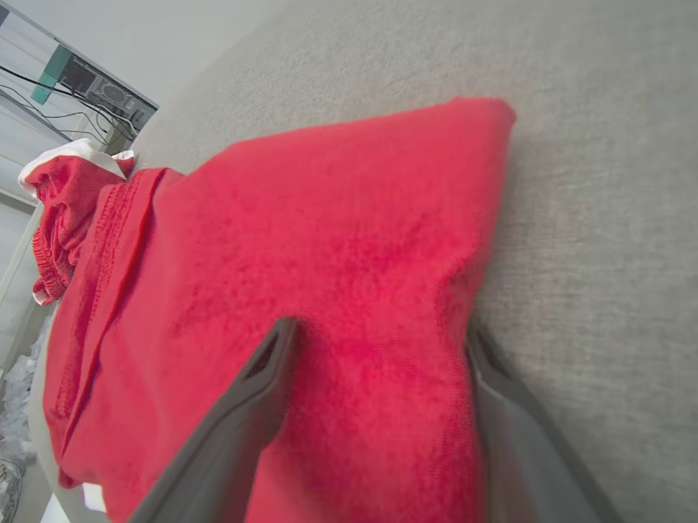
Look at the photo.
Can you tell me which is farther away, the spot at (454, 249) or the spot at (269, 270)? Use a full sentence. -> Of the spot at (454, 249) and the spot at (269, 270), the one with the larger depth is the spot at (269, 270).
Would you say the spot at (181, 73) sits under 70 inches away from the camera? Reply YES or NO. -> YES
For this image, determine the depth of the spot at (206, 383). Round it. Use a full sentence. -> Relative to the camera, the spot at (206, 383) sits at a depth of 4 inches.
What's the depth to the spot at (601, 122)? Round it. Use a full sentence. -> Along the camera's viewing axis, the spot at (601, 122) is 4 inches out.
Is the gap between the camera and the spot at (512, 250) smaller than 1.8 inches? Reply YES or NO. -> NO
